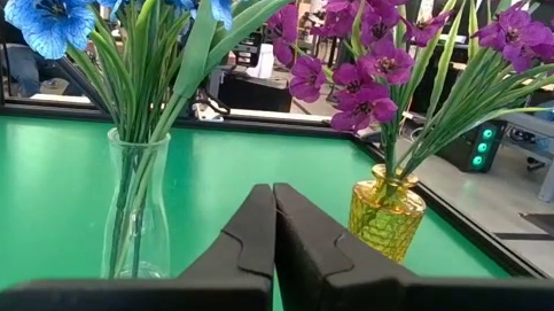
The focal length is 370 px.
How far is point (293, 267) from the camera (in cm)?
7.7
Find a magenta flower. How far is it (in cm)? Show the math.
Position in the image: (309, 79)
Edges: (305, 101), (310, 57)
Span in the image = √((310 − 305)² + (101 − 57)²) = 44 px
Real span ≈ 2.9 cm
Distance from the camera = focal length × real span / span in the image = 370 × 2.9 / 44 = 24.4 cm
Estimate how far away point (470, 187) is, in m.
2.844
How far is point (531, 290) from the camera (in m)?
0.034
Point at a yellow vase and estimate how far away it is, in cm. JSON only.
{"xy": [388, 208], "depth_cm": 36.7}
